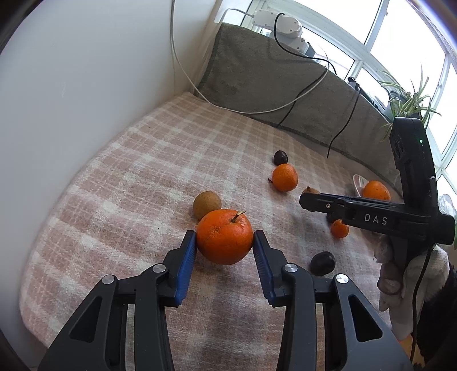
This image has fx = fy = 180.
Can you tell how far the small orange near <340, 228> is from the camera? 193 millimetres.
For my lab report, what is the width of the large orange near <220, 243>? 38 millimetres.
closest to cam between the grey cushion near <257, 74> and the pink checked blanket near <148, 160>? The pink checked blanket.
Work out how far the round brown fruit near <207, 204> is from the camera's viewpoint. 151 millimetres.
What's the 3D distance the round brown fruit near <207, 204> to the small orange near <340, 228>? 178 millimetres.
